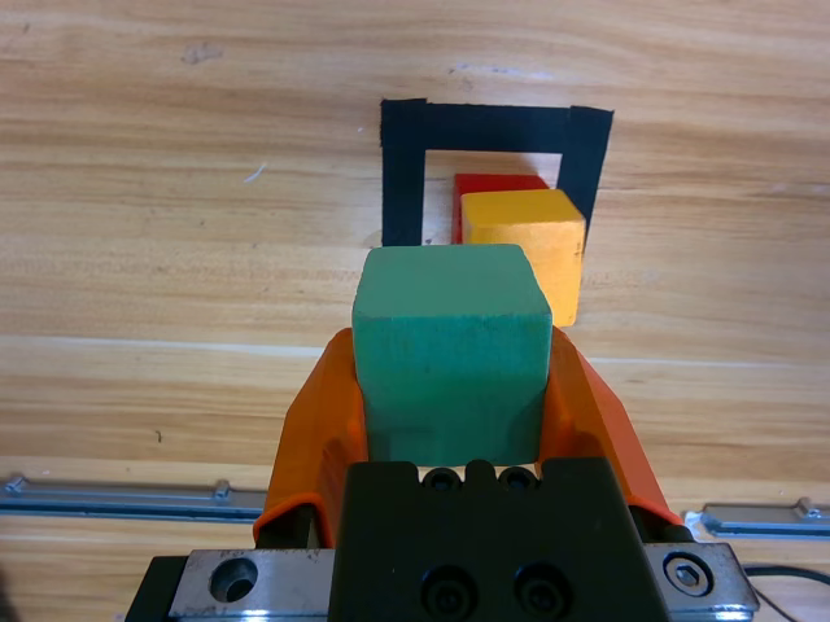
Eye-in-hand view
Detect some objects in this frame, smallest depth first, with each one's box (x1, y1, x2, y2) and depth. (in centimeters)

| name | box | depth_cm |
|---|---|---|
| yellow cube | [462, 189, 585, 327] | 16.6 |
| black tape | [380, 98, 613, 246] | 22.8 |
| red cube | [451, 174, 549, 244] | 22.8 |
| metal rail | [0, 476, 266, 524] | 32.8 |
| metal rail | [699, 498, 830, 539] | 33.7 |

